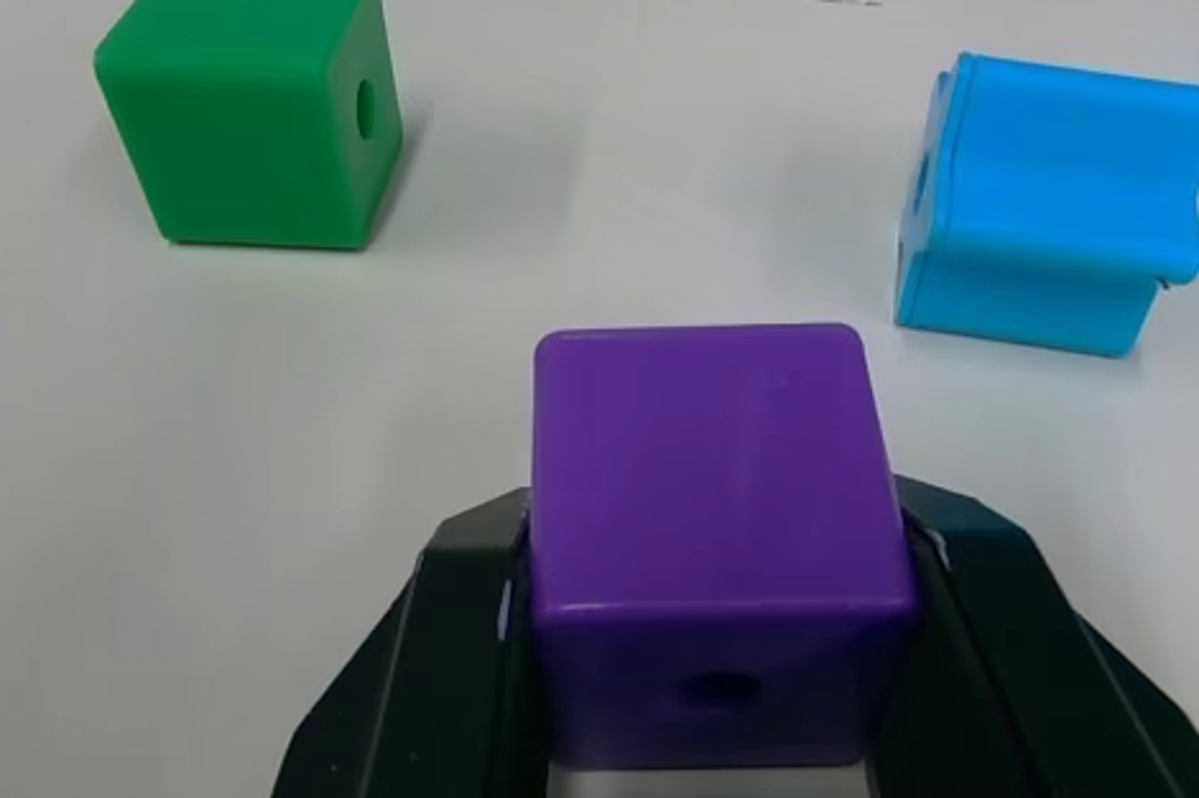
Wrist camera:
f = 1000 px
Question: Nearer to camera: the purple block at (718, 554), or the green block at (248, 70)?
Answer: purple block

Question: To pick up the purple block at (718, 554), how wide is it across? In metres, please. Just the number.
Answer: 0.027

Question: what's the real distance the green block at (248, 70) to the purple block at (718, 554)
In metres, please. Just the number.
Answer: 0.092

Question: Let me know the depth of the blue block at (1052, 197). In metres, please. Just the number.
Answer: 0.119

